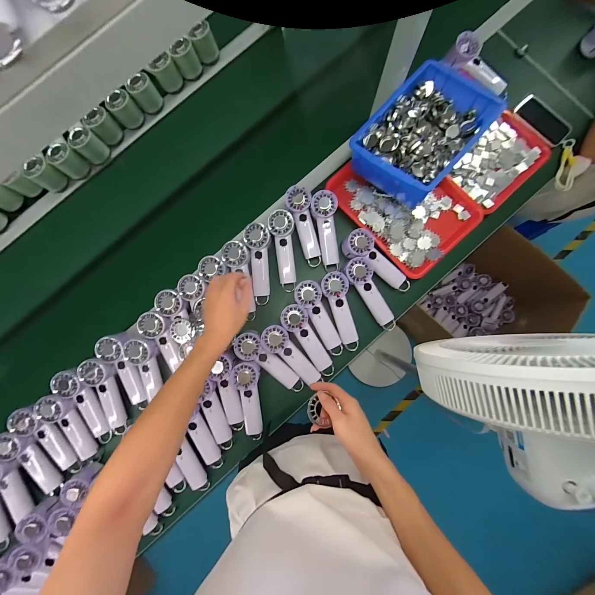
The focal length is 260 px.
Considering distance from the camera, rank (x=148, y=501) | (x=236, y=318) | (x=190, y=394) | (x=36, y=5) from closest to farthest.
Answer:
(x=36, y=5), (x=148, y=501), (x=190, y=394), (x=236, y=318)

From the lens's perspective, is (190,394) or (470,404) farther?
(190,394)

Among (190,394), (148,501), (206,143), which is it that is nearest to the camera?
(148,501)

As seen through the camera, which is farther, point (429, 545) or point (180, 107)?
point (180, 107)

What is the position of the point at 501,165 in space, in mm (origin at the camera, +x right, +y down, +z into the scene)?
(522, -337, 655)

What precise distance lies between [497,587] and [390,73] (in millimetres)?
2252

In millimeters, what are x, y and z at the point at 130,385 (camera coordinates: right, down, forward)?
(-409, 216, 627)

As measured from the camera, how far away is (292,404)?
2.070 feet

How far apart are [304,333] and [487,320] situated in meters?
1.07

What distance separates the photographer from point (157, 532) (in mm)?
606

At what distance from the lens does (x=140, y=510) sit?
28.7cm

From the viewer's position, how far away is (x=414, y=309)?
106.0cm

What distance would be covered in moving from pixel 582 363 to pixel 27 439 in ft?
3.53

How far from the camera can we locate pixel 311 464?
439 mm

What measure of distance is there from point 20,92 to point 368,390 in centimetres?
142.4

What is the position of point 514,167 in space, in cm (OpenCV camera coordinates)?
(55.4, -33.2, 65.5)

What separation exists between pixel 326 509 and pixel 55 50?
1.778ft

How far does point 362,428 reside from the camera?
15.15 inches

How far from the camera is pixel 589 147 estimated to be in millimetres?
663

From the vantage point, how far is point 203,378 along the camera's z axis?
1.327 ft

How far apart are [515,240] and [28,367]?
2161mm

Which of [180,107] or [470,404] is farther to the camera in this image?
[180,107]

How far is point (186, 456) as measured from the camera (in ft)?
1.97
